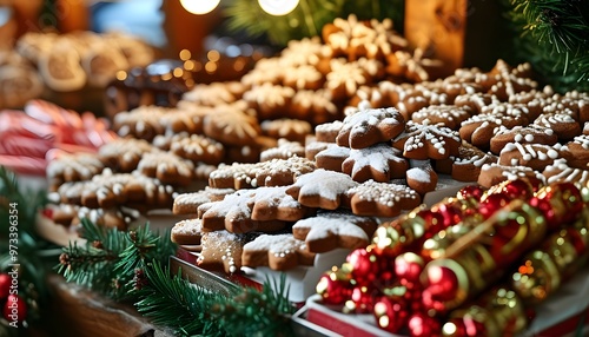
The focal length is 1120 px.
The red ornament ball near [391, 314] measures 26mm across.
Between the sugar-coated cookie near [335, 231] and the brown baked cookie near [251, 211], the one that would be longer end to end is the brown baked cookie.
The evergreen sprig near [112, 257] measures 72mm across.
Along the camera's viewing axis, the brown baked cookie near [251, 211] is 975mm out.
